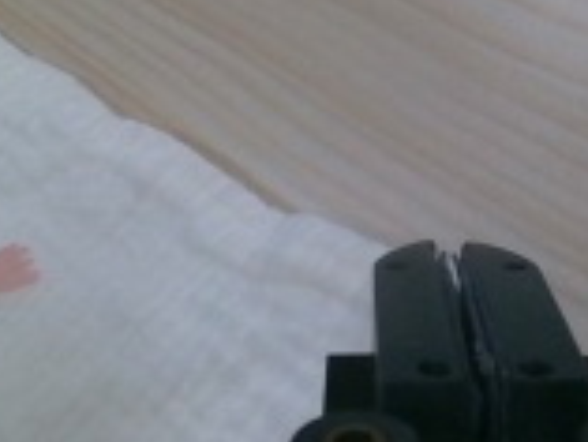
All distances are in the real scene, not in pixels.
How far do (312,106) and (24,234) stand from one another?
0.250ft

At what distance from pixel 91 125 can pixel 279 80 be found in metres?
0.052

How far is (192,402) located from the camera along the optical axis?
0.160 metres

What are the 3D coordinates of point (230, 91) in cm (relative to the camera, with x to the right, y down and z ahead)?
(-1.5, -3.3, 21.2)

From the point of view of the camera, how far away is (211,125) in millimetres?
206

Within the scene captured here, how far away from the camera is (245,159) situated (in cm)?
19.5

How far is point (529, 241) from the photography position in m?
0.156

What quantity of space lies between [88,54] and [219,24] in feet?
0.131

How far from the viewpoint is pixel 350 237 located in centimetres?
17.1

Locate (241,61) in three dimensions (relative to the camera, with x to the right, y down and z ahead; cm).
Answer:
(-1.3, -4.1, 21.8)

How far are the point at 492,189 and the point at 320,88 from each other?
0.055 meters

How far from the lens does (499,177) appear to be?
0.168m

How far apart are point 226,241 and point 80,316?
0.117 feet

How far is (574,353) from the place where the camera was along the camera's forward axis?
79mm

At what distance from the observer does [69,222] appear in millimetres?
201

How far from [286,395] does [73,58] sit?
133 mm

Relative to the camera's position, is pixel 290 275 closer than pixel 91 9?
Yes

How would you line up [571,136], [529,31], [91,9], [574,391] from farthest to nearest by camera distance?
1. [91,9]
2. [529,31]
3. [571,136]
4. [574,391]

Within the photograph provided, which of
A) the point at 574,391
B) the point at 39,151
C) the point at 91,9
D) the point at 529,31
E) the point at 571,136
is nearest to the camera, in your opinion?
the point at 574,391

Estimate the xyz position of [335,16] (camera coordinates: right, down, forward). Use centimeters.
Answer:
(1.1, -5.3, 21.6)

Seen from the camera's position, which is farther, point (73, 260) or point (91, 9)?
point (91, 9)

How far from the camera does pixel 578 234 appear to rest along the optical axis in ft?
0.504
